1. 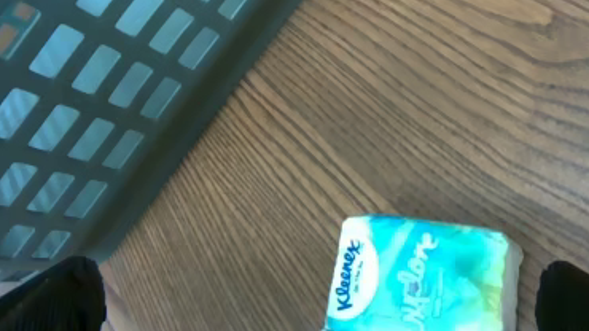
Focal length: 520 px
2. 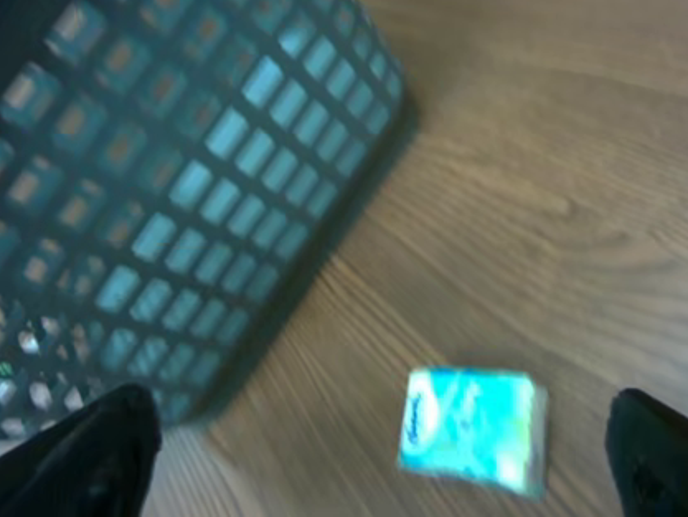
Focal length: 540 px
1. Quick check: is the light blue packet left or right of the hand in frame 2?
right
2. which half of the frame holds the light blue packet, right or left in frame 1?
right
